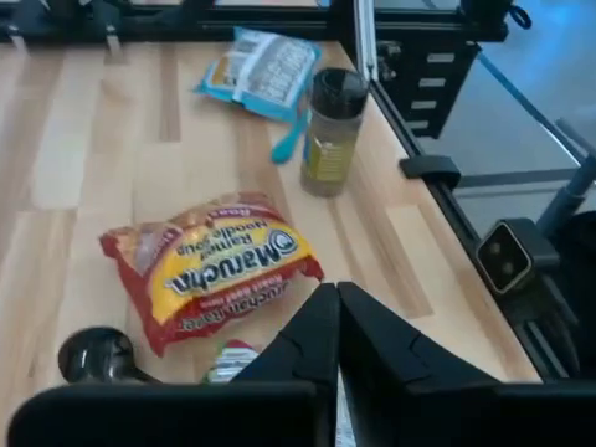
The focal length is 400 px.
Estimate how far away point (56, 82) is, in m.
0.450
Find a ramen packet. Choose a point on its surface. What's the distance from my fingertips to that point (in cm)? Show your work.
Where the fingertips would meet: pixel (341, 297), depth ~ 11.0 cm
Ramen packet: pixel (209, 262), depth ~ 25.6 cm
Forward = object depth - fingertip depth = 25.6 - 11.0 = 14.6 cm
Right of the fingertips ~ -7.1 cm
Down from the fingertips ~ 0.3 cm
Total distance = sqrt(forward**2 + right**2 + down**2) = sqrt(14.6**2 + (-7.1)**2 + 0.3**2) = 16.2 cm
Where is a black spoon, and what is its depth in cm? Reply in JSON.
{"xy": [96, 352], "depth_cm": 25.0}
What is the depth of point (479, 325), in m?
0.302
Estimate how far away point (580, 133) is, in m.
0.644
